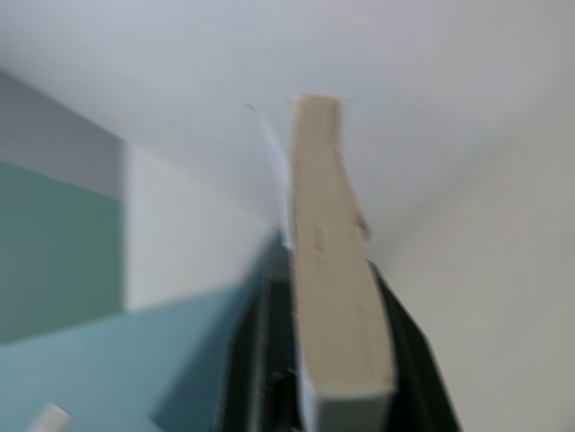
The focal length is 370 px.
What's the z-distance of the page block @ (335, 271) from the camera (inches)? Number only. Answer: 2.8
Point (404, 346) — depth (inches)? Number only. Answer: 2.6
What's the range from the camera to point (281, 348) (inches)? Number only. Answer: 2.5
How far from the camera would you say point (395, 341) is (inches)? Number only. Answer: 2.6
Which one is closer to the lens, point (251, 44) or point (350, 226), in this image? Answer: point (350, 226)
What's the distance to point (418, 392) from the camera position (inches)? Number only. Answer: 2.4
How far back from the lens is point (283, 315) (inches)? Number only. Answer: 2.7
